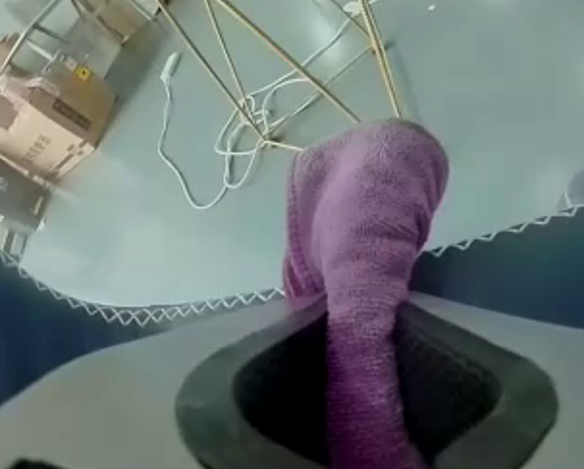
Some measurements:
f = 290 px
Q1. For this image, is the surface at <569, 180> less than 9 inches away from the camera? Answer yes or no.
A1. no

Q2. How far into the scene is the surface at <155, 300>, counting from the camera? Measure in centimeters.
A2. 87.1 centimeters

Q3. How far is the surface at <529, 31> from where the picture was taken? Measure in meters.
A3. 0.439 meters

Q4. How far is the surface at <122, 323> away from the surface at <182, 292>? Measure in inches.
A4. 26.1 inches

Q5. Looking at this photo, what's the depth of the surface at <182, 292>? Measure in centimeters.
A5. 81.8 centimeters

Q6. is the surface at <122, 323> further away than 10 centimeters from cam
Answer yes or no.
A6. yes

